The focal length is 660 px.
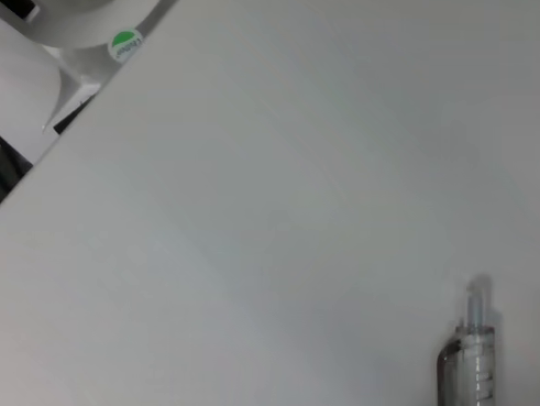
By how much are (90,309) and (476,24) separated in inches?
5.72

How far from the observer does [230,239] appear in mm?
202

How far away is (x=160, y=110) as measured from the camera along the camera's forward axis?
0.21 meters

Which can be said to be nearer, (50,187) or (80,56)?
(50,187)

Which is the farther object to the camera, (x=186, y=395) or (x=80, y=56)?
(x=80, y=56)

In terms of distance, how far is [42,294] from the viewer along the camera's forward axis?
206 millimetres

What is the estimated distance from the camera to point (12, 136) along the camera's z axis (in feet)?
2.39

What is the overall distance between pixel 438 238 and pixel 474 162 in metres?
0.03

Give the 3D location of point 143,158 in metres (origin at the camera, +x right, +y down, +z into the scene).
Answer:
(-0.039, -0.014, 0.208)

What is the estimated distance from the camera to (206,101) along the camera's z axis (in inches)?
8.17

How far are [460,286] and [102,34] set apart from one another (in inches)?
20.85

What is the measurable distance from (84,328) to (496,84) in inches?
5.68

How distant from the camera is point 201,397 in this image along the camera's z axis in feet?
0.65

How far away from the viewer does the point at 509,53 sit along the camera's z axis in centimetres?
20.0

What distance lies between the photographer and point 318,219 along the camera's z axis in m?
0.20

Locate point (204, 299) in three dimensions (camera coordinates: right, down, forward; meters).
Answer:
(-0.020, 0.029, 0.201)

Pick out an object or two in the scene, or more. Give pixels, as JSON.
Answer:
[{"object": "silver-and-clear pen", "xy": [465, 390]}]
